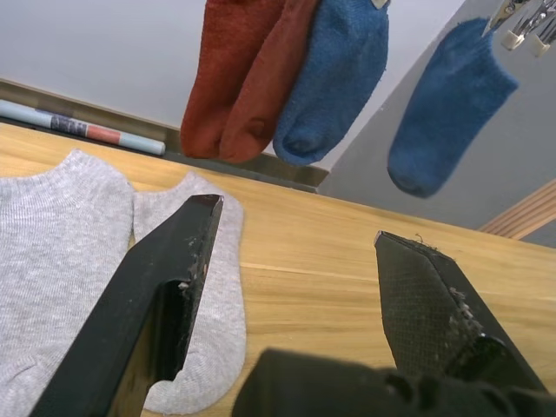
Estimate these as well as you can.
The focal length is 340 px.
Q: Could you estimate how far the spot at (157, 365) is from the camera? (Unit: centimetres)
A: 6.6cm
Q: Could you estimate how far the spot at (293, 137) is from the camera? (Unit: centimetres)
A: 31.5cm
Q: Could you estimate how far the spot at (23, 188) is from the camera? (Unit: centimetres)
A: 24.5cm
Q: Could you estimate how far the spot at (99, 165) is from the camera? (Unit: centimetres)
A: 27.5cm
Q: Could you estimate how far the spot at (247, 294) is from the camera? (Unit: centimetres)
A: 29.0cm
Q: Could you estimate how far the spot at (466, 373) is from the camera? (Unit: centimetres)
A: 6.3cm
